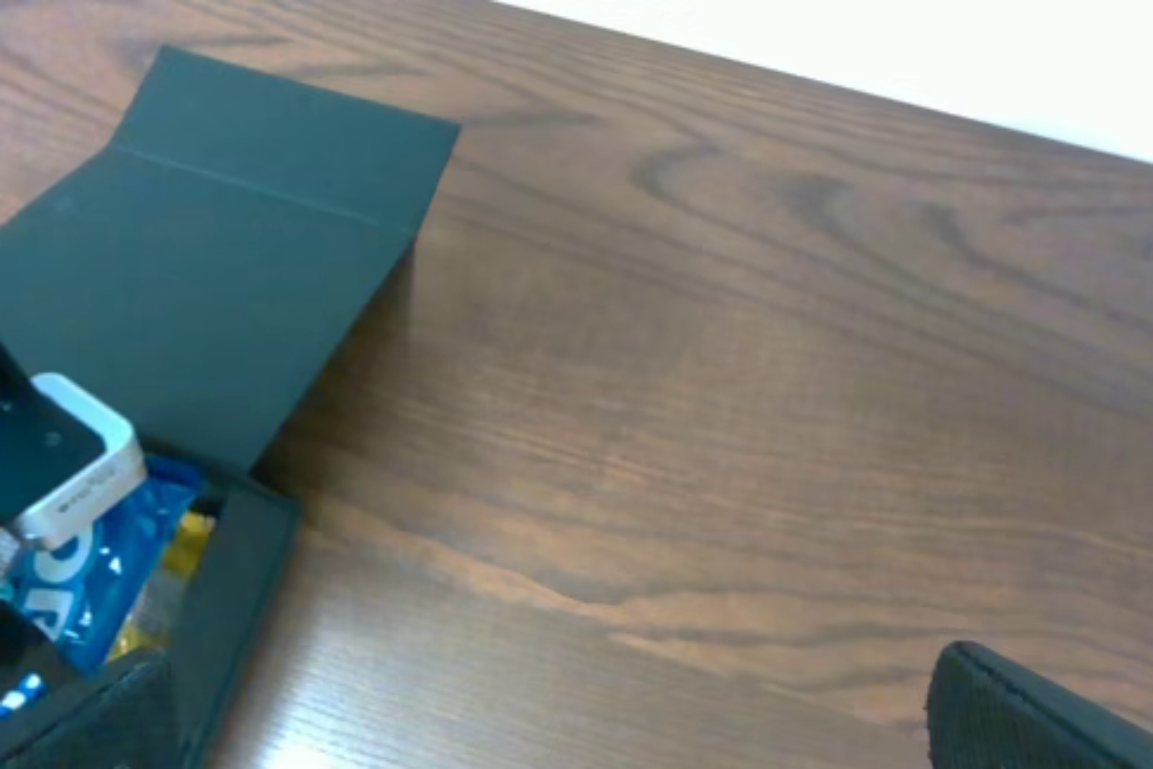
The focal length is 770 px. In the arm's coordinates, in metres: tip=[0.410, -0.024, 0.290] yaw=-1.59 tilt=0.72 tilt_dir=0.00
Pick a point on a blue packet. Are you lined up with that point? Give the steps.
Blue packet: pixel (72, 589)
Spot straight below the gripper: (556, 667)
Gap right in the image ≈ -0.178 m
Gap up in the image ≈ 0.027 m
Image right, in the arm's axes = (cos(yaw), sin(yaw)) = (cos(-1.59), sin(-1.59)) = (-0.019, -1.000)
Image up, in the arm's axes = (-sin(yaw), cos(yaw)) = (1.000, -0.019)
Move = gap right × image right + gap up × image up = -0.178 × (-0.019, -1.000) + 0.027 × (1.000, -0.019) = (0.030, 0.177) m
New position = tip + move = (0.410, -0.024) + (0.030, 0.177) = (0.440, 0.153) m
Length of the move = √(0.030² + 0.177²) = 0.180 m
Lined up (within 0.02 m)? 0.180 ≥ 0.02, so no
